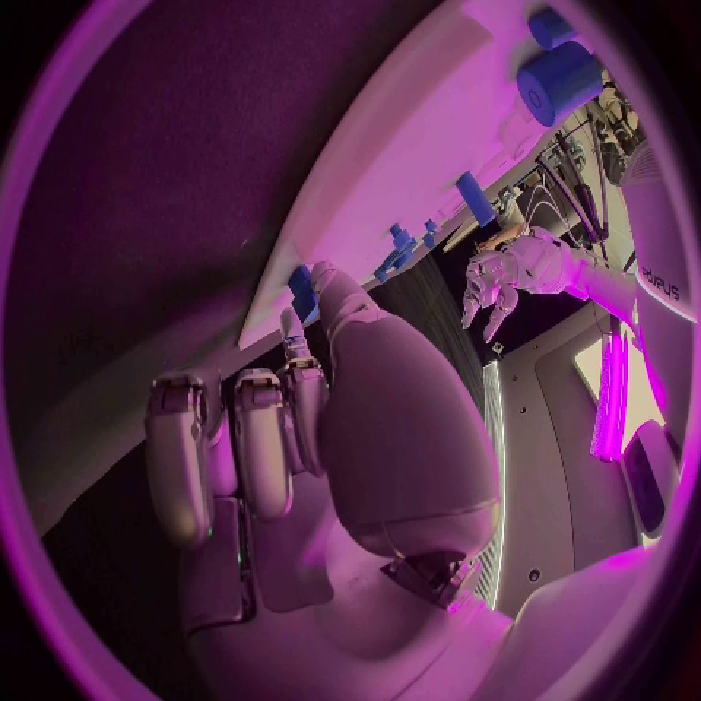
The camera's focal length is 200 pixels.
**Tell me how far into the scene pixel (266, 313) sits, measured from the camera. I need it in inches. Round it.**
6 inches

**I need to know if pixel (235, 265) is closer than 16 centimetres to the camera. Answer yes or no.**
Yes

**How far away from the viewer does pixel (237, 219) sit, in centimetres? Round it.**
7 centimetres

